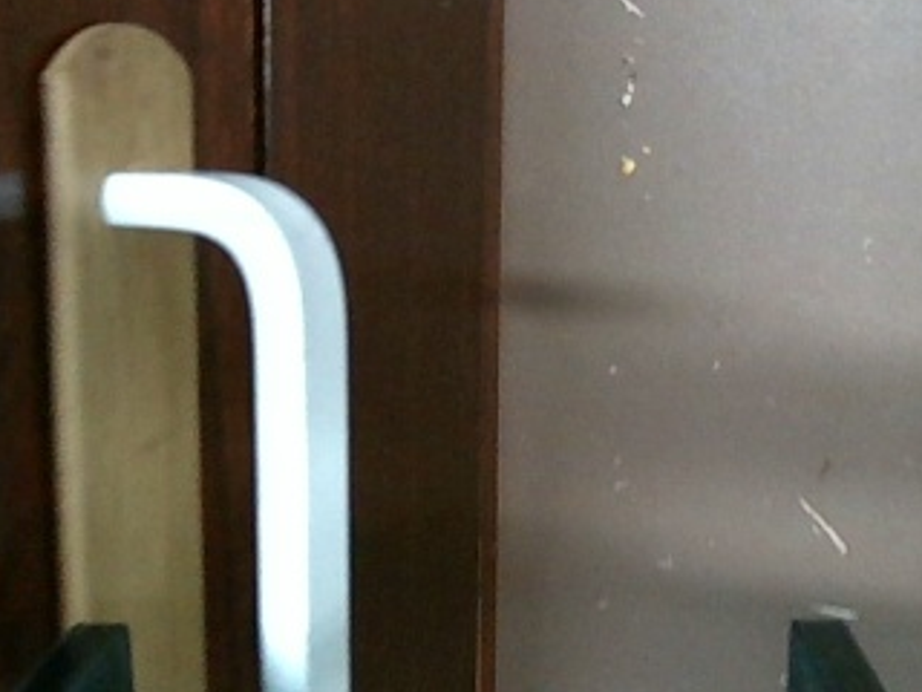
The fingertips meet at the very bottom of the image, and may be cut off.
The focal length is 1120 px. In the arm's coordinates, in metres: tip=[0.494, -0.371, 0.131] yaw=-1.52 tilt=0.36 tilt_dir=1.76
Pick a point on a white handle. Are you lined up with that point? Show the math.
White handle: at (303, 520)
Where the gripper would land: (677, 406)
Gap right in the picture ≈ -0.013 m
Gap up in the picture ≈ 0.028 m (measured in the arm's xy plane; from this camera angle, the point appears below the landing spot)
Picture right, in the arm's axes = (cos(yaw), sin(yaw)) = (cos(-1.52), sin(-1.52)) = (0.051, -0.999)
Picture up, in the arm's axes = (-sin(yaw), cos(yaw)) = (0.999, 0.051)
Move = gap right * picture right + gap up * picture up = -0.013 * (0.051, -0.999) + 0.028 * (0.999, 0.051) = (0.027, 0.014) m
New position = tip + move = (0.494, -0.371) + (0.027, 0.014) = (0.521, -0.357) m
Length of the move = sqrt(0.027^2 + 0.014^2) = 0.030 m
Lined up (within 0.02 m)? 0.030 >= 0.02, so no
